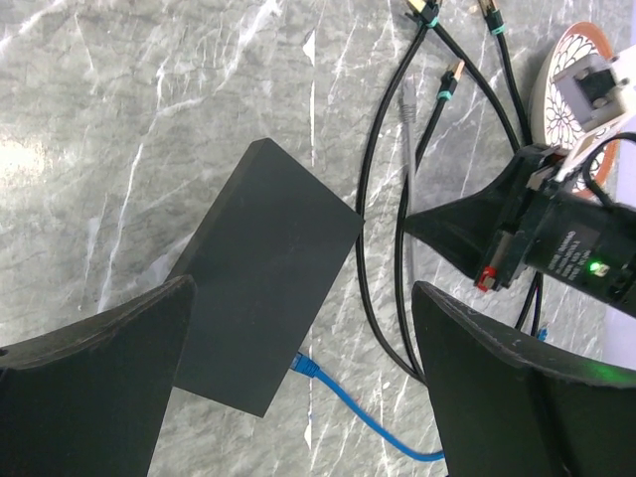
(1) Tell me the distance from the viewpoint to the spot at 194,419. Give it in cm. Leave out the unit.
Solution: 26.2
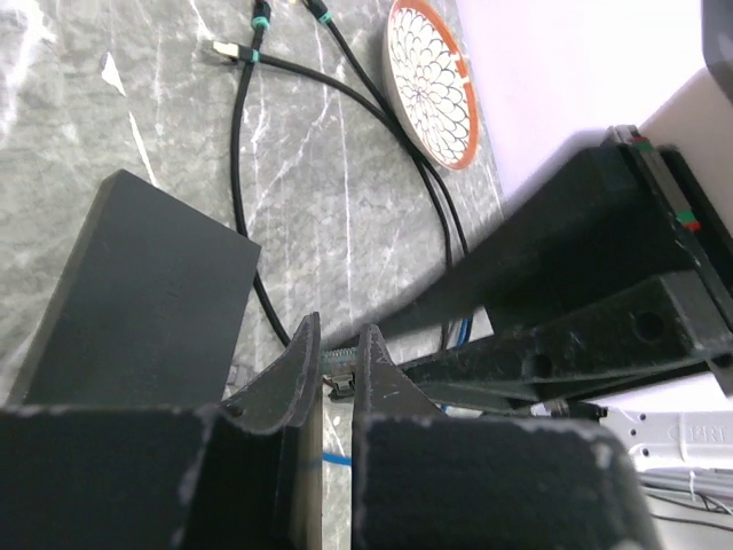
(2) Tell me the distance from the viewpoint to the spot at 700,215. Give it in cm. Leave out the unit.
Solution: 11.7
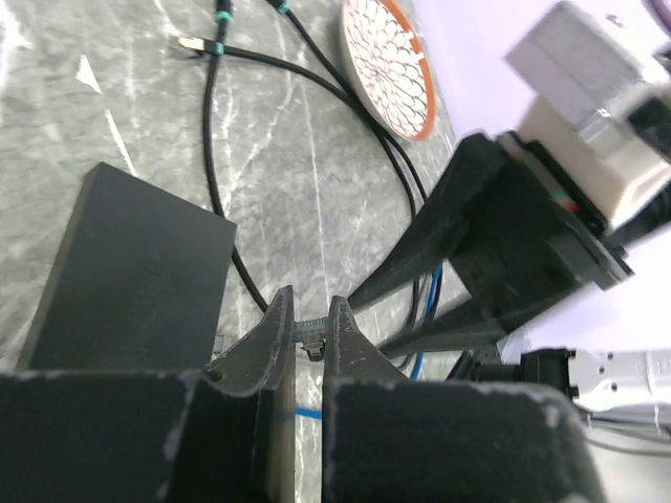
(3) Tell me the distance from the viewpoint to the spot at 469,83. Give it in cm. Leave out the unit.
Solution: 73.6
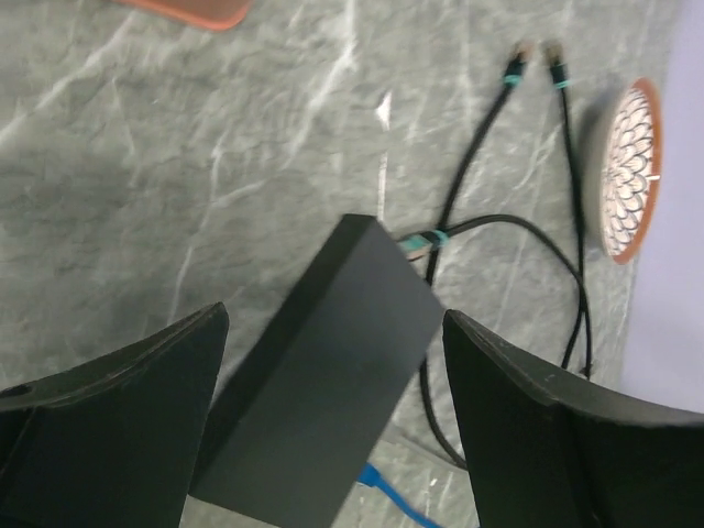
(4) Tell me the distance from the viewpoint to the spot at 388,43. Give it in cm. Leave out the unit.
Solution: 25.4
